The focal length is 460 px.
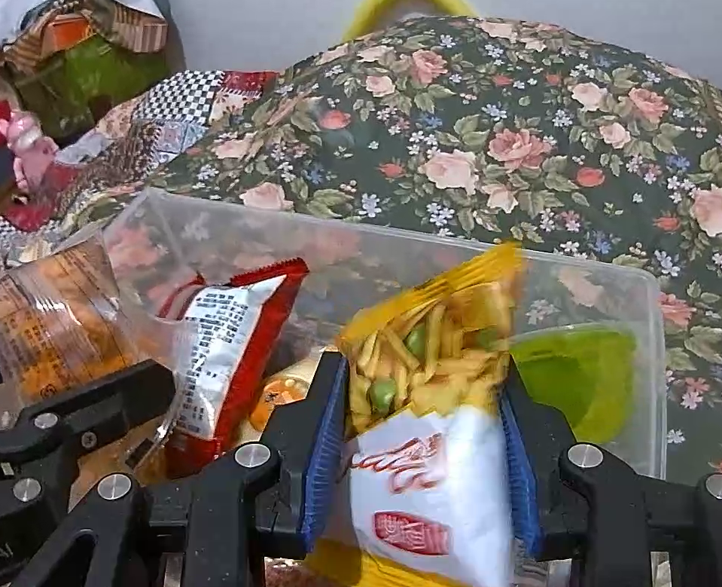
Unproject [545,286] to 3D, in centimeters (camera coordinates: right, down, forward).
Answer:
(7.2, -0.2, 17.3)

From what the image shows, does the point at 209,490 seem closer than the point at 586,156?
Yes

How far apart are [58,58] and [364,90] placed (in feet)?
4.300

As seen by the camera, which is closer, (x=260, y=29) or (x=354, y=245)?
(x=354, y=245)

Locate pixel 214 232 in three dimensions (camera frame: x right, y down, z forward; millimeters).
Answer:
(-76, -30, 231)

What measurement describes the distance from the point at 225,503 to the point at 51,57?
165.0cm

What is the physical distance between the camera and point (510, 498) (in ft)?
0.264

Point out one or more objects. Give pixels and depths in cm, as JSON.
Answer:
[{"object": "lime-green cup", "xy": [576, 382], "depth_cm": 13.8}, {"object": "red-and-white packet", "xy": [230, 352], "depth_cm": 19.8}, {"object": "bin", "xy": [651, 359], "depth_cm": 13.4}, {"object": "floral bedspread", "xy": [538, 148], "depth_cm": 43.0}, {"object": "pastry packet", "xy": [41, 329], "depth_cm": 13.0}]

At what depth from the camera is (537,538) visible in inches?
2.51

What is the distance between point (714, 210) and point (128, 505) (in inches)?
18.60

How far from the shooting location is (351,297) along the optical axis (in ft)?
0.732

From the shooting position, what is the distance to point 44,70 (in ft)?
3.774

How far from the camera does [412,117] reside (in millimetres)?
467

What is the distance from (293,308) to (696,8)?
150.1 cm

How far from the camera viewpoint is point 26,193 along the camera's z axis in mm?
871

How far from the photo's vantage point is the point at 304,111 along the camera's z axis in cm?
46.5

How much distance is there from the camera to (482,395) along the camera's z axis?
0.310 ft

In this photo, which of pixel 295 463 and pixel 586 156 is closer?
pixel 295 463
